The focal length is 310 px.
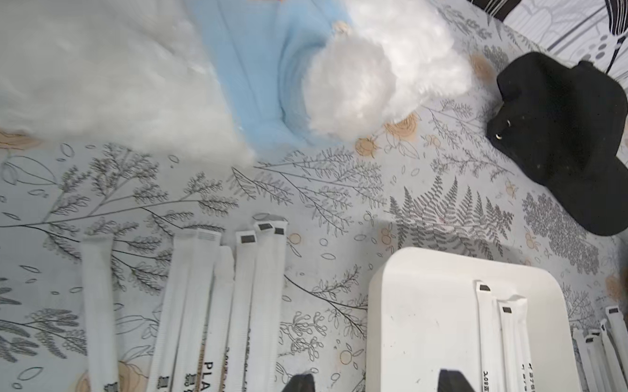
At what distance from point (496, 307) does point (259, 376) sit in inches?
8.29

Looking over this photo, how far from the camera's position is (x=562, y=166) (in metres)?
0.314

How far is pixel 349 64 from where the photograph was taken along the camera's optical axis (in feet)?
0.470

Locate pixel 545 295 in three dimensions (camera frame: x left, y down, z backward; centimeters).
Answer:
(-21.5, 8.7, -25.8)

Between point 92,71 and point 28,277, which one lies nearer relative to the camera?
point 92,71

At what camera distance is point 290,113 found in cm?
18.1

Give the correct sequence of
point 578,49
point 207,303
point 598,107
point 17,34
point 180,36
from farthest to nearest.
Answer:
point 578,49 → point 598,107 → point 207,303 → point 180,36 → point 17,34

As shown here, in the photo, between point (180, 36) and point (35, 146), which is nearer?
point (180, 36)

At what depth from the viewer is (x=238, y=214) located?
241mm

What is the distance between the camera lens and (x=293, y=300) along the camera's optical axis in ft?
0.754

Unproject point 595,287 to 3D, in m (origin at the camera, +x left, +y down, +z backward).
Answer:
(-0.330, 0.101, -0.315)

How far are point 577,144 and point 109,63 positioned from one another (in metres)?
0.394

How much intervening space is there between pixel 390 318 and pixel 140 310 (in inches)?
6.52

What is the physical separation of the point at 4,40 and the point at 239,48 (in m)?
0.087

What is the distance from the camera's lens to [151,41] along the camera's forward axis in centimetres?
16.4

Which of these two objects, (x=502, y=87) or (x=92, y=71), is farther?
(x=502, y=87)

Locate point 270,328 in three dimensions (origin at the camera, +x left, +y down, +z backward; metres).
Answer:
(0.027, 0.083, -0.216)

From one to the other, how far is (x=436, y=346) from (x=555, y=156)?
0.819 feet

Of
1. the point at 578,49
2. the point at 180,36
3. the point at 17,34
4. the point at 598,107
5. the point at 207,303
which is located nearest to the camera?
the point at 17,34

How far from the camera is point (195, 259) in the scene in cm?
21.7

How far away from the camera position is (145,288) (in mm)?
212

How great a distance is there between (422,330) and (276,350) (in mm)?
115

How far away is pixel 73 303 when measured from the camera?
0.202 meters
